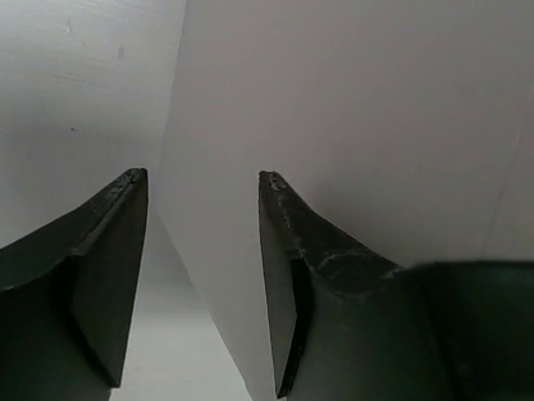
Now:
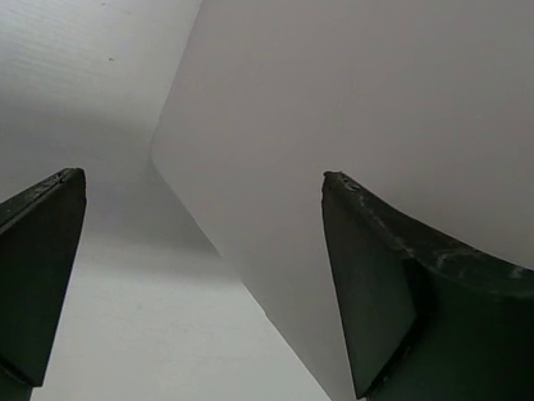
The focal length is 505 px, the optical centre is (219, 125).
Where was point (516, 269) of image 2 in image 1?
on the gripper
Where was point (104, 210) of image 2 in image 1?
hidden
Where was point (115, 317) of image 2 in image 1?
hidden
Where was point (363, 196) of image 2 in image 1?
on the gripper
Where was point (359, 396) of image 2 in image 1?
on the gripper
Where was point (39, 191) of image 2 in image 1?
on the gripper
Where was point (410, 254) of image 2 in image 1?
on the gripper
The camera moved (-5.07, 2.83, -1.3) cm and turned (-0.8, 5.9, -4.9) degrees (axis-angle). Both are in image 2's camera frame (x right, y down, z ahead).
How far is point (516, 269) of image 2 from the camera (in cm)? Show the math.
In image 1: it moves with the camera, so can't triangulate
Estimated depth: about 7.7 cm
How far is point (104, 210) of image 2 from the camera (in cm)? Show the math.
In image 1: hidden, so can't triangulate
Estimated depth: about 32.0 cm
